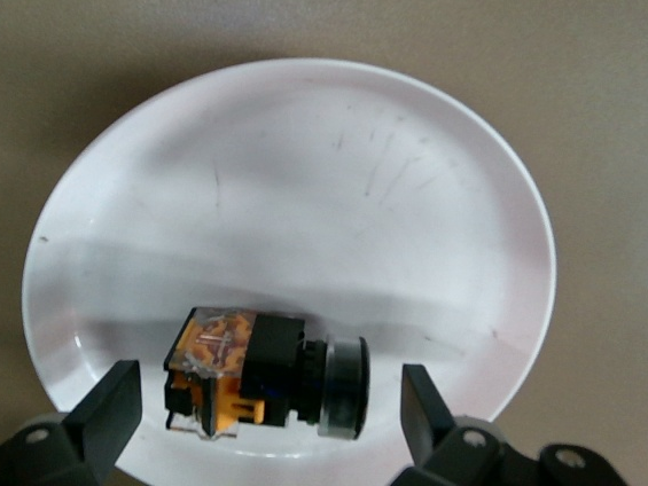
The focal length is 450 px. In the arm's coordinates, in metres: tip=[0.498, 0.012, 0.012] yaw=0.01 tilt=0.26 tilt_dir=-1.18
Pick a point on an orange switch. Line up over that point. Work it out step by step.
Orange switch: pixel (262, 373)
Where the gripper would land: (275, 374)
Offset right in the image ≈ -0.005 m
Offset up in the image ≈ 0.013 m
Image right, in the arm's axes = (cos(yaw), sin(yaw)) = (cos(0.01), sin(0.01)) = (1.000, 0.010)
Image up, in the arm's axes = (-sin(yaw), cos(yaw)) = (-0.010, 1.000)
Move = offset right * image right + offset up * image up = -0.005 * (1.000, 0.010) + 0.013 * (-0.010, 1.000) = (-0.005, 0.013) m
Target = tip + move = (0.498, 0.012) + (-0.005, 0.013) = (0.493, 0.025) m
Length of the move = sqrt((-0.005)^2 + 0.013^2) = 0.014 m
Already lined up (within 0.02 m)? 0.014 < 0.02, so yes
